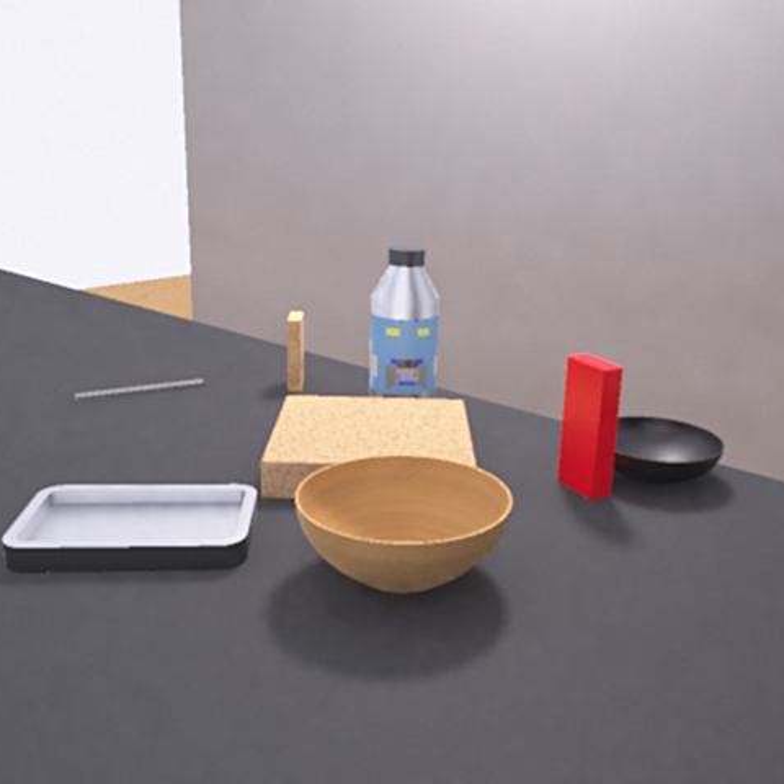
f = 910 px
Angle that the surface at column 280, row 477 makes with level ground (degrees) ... 90°
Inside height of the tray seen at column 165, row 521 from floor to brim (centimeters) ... 0.9cm
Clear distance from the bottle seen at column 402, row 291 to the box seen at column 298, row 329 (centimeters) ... 6.1cm
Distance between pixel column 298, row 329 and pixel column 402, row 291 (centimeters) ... 10.5cm
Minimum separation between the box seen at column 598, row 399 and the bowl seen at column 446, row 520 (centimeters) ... 9.9cm
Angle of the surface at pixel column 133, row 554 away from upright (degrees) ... 3°
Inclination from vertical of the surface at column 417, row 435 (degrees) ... 90°
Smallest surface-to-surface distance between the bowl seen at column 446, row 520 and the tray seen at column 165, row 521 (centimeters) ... 3.5cm
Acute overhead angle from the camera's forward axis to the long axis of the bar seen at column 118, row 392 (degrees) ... 61°
